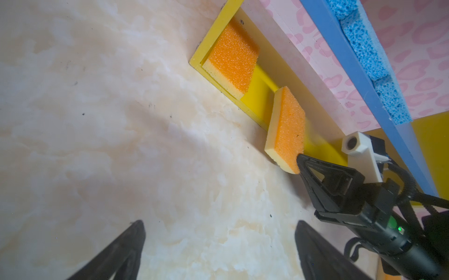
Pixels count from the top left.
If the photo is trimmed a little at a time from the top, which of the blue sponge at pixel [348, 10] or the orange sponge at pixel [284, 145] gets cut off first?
the blue sponge
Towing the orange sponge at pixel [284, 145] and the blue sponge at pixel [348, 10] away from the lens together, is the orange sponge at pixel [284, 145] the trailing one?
no
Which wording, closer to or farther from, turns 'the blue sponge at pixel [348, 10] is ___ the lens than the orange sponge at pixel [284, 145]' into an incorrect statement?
farther from
